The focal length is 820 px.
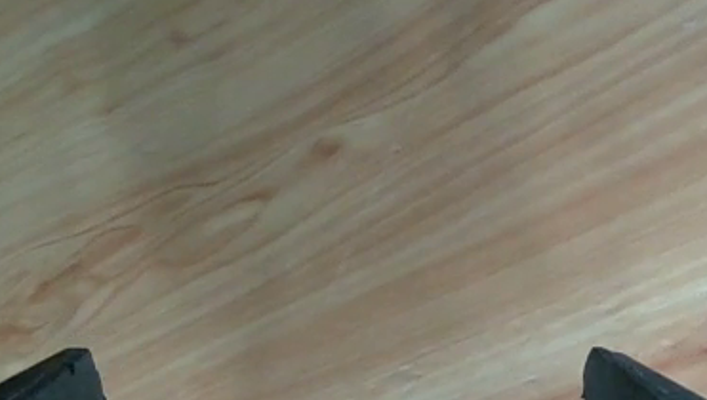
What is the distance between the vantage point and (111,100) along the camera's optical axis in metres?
0.335

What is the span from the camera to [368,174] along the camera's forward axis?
0.939 ft

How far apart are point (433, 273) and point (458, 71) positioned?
70 millimetres

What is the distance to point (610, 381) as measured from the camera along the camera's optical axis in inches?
5.19

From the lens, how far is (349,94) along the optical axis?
297 mm

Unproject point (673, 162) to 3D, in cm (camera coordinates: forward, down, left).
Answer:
(25.2, -1.1, -9.8)

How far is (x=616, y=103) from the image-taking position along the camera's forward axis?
0.863 feet

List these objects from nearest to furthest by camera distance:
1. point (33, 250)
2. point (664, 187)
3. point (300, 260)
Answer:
1. point (664, 187)
2. point (300, 260)
3. point (33, 250)

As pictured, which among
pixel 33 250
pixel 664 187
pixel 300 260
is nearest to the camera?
pixel 664 187

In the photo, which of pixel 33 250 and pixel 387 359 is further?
pixel 33 250

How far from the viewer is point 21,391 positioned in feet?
0.391

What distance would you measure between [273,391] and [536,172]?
11.4 cm

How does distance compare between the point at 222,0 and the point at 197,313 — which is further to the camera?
the point at 222,0

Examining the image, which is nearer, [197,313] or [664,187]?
[664,187]

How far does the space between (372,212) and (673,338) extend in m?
0.104

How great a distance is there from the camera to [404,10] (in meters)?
0.299

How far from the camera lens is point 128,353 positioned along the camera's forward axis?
0.984 feet

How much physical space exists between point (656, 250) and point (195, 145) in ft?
0.558

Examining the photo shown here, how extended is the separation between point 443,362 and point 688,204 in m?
0.089

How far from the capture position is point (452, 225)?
27.0 cm

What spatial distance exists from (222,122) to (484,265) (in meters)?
0.116

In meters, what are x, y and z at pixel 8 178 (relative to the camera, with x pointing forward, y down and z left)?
(0.343, -0.009, 0.145)

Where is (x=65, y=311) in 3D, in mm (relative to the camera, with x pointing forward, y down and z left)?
(315, 44, 113)
